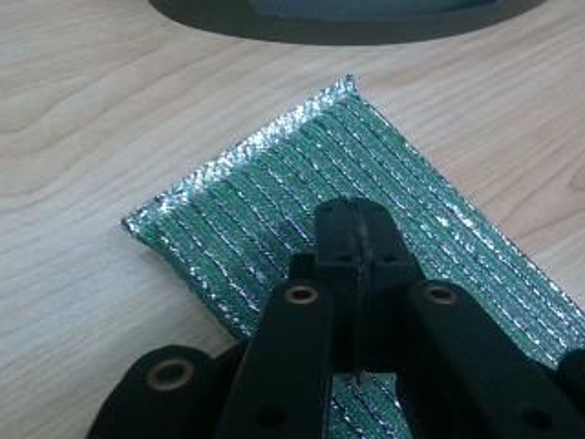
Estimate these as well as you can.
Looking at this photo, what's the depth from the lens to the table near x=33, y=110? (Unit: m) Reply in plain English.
From the viewpoint of this photo, the table near x=33, y=110 is 0.143 meters away.

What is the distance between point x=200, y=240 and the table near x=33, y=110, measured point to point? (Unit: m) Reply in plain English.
The actual distance between point x=200, y=240 and the table near x=33, y=110 is close to 0.080 meters.

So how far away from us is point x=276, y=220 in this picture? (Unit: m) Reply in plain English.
From the lens, point x=276, y=220 is about 0.127 meters away.

